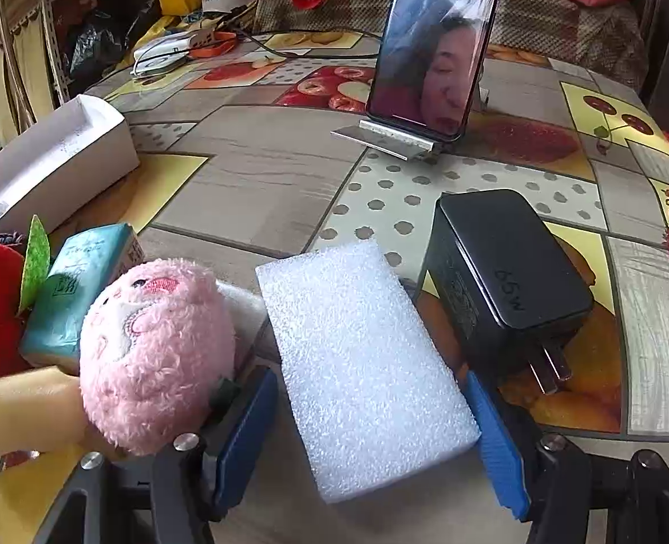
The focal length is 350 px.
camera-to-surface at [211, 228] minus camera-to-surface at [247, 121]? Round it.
-8 centimetres.

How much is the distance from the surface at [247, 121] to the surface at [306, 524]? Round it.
27 centimetres.

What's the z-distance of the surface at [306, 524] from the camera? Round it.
9 centimetres.

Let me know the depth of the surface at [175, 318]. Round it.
10 centimetres.

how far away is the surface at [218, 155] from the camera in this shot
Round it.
23 centimetres.

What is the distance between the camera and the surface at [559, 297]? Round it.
10 centimetres.

